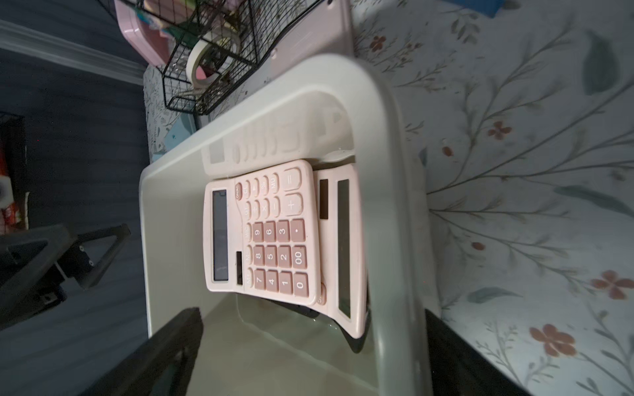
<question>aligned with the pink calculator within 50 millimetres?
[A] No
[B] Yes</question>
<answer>B</answer>
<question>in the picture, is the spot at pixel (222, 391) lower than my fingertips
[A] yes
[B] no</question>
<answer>A</answer>
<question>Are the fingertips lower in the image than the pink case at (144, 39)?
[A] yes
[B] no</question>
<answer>A</answer>
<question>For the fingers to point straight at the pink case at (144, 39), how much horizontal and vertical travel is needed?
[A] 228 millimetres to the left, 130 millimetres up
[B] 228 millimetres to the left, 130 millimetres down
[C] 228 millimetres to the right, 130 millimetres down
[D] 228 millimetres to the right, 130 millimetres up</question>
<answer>A</answer>
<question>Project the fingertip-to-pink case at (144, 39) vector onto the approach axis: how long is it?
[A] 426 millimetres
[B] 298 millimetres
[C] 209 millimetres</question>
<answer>B</answer>
